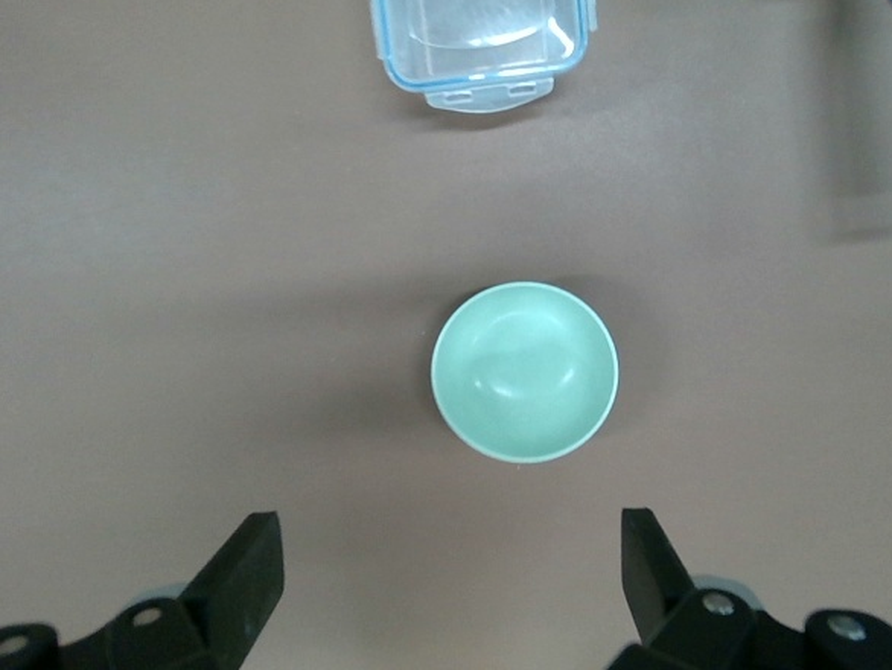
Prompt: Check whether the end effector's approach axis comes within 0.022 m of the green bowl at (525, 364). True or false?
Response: false

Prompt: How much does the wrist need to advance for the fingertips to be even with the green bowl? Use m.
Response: 0.305

